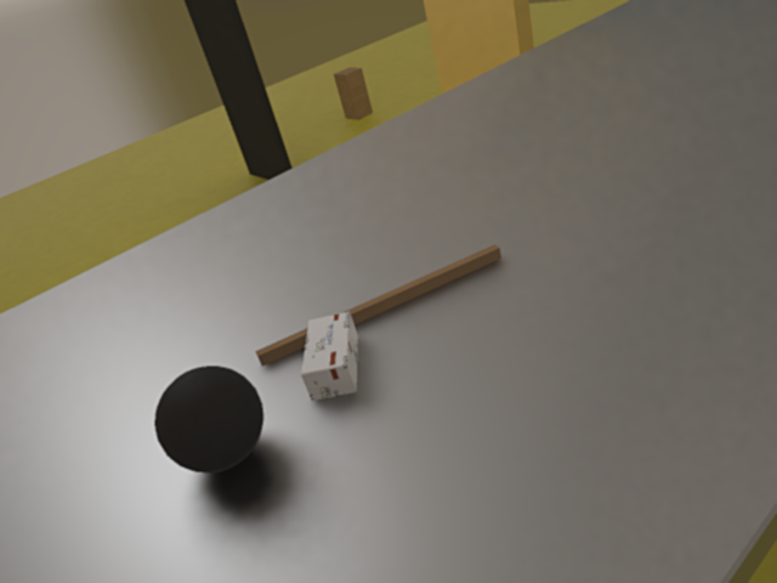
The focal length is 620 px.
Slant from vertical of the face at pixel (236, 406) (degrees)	28°
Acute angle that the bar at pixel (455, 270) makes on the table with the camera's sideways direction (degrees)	24°
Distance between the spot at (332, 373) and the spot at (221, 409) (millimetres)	86 mm
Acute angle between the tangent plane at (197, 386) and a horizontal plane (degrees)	17°
